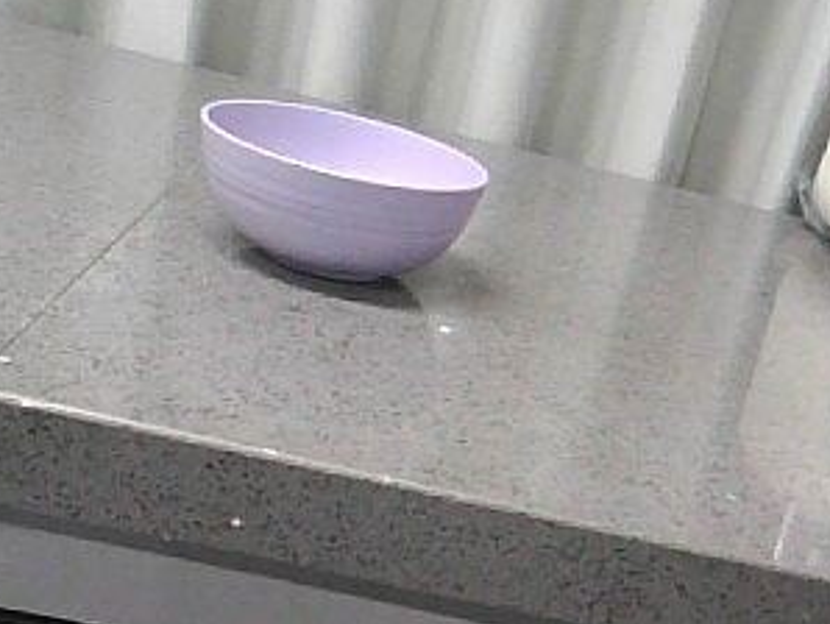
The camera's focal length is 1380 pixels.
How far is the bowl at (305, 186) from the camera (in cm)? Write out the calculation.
Real size ≈ 12.0 cm
Edge pixels: (204, 161), (463, 226)
Size in the image = sqrt((463 - 204)^2 + (226 - 161)^2) = 267 px
Depth = focal length * real size / size in the image = 1380 * 12.0 / 267 = 62.0 cm
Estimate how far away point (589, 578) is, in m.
0.487
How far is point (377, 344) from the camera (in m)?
0.591
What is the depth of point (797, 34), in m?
1.085
